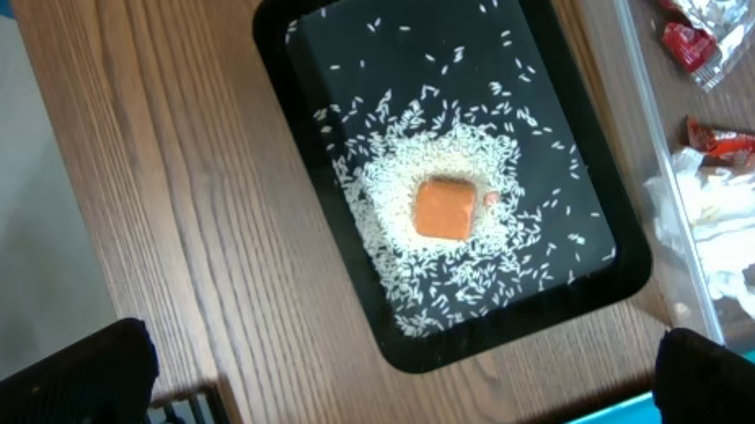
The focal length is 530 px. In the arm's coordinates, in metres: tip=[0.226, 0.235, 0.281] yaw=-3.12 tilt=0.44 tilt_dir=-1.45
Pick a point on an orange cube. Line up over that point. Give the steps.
Orange cube: at (445, 199)
Where the gripper would land: (421, 205)
Offset right in the picture ≈ 0.016 m
Offset up in the picture ≈ 0.004 m
Picture right, in the arm's axes = (cos(yaw), sin(yaw)) = (cos(-3.12), sin(-3.12)) = (-1.000, -0.022)
Picture up, in the arm's axes = (-sin(yaw), cos(yaw)) = (0.022, -1.000)
Move = offset right * picture right + offset up * picture up = 0.016 * (-1.000, -0.022) + 0.004 * (0.022, -1.000) = (-0.016, -0.004) m
Target = tip + move = (0.226, 0.235) + (-0.016, -0.004) = (0.210, 0.231) m
Distance to move = sqrt((-0.016)^2 + (-0.004)^2) = 0.016 m
Lined up before the move (within 0.02 m)? 0.016 < 0.02, so yes
